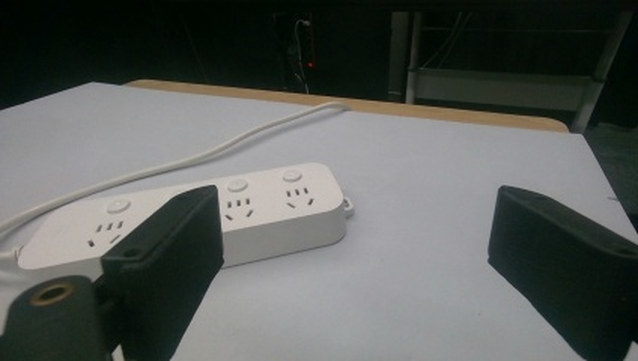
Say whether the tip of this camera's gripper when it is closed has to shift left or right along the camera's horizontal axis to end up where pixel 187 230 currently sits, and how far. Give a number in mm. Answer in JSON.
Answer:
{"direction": "left", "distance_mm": 39}

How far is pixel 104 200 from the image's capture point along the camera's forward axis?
239 mm

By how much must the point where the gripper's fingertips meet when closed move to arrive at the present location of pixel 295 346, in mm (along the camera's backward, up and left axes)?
(-59, -81, 21)

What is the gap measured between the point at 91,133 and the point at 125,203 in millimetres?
268

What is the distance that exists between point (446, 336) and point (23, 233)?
0.319 metres

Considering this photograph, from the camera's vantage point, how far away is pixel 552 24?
5.068 ft

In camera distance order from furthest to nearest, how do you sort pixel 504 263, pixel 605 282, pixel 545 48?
pixel 545 48
pixel 504 263
pixel 605 282

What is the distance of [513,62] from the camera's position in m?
1.696

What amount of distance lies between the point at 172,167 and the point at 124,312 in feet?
0.982

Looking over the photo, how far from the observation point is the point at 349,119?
428 mm

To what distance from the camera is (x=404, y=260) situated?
0.219 meters

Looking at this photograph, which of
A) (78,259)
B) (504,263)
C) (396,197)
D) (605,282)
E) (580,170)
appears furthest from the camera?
(580,170)

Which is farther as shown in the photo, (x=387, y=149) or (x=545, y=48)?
(x=545, y=48)

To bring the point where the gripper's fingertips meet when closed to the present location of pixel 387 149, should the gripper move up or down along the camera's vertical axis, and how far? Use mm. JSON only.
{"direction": "up", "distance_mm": 40}

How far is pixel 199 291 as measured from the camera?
0.269ft

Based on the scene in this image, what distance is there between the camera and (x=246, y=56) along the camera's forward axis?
1625 mm

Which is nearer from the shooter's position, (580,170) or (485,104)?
(580,170)

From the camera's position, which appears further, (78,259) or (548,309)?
(78,259)

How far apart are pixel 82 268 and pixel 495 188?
1.021 ft

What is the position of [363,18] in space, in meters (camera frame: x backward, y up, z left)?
(-1.823, 0.904, -0.251)

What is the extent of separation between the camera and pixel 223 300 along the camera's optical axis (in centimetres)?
19.8

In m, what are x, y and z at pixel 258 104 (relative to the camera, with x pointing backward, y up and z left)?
(-0.494, 0.114, 0.091)

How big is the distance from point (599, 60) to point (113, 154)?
5.671 ft

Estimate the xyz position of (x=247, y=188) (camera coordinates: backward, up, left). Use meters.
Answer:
(-0.246, -0.006, 0.053)

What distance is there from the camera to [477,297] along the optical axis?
192 mm

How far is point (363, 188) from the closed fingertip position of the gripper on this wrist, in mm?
184

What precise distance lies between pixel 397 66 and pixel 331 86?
486mm
